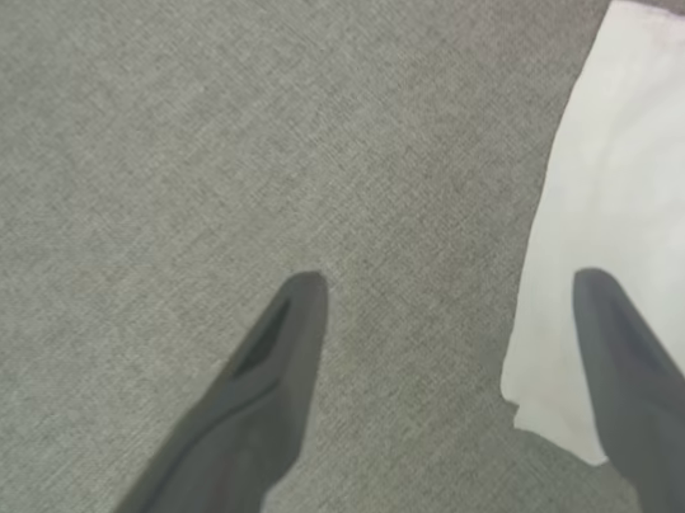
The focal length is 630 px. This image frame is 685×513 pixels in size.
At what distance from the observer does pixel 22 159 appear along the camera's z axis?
250 mm

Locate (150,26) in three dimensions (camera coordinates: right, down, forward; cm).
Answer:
(-7.0, -8.6, 24.7)

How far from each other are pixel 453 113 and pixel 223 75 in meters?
0.08

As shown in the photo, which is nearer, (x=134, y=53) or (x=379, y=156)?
(x=379, y=156)

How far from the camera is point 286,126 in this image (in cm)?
21.9

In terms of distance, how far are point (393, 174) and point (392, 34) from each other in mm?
51

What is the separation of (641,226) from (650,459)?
117 mm

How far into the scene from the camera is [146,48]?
0.24 m

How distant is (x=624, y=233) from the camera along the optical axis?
17.3 cm

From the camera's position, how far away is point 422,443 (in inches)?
7.38

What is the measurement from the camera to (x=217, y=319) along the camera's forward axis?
212 mm

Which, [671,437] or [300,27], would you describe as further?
[300,27]

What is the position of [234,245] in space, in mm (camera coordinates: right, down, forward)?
(-34, -4, 215)

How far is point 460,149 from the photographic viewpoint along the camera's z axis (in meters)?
0.20

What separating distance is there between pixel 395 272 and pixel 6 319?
0.442 ft

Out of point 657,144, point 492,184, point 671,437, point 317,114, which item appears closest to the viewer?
point 671,437

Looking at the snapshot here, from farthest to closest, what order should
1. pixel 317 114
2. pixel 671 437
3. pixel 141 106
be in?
pixel 141 106 > pixel 317 114 > pixel 671 437

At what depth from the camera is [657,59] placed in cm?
17.2

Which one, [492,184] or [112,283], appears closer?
[492,184]

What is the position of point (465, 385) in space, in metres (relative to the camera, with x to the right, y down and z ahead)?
(0.037, 0.039, 0.186)

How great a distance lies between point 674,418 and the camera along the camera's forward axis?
69mm

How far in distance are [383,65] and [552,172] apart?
2.73 inches

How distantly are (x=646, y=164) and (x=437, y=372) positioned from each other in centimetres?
9.0
